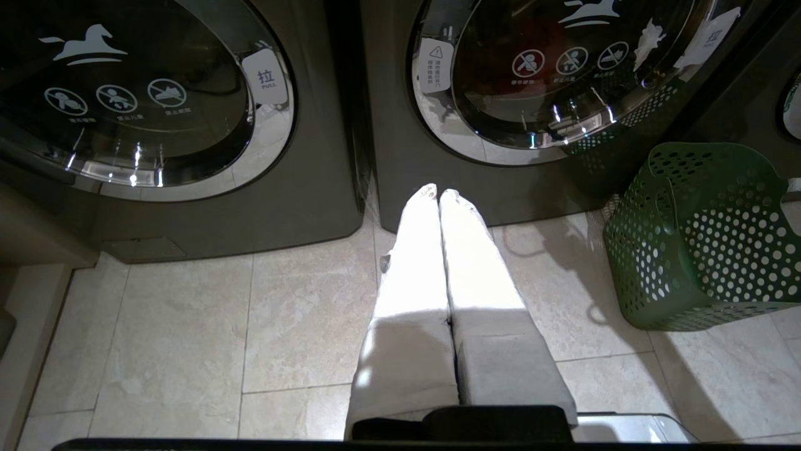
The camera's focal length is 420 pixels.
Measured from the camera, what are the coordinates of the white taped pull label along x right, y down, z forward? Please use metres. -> (0.064, -0.262, 0.640)
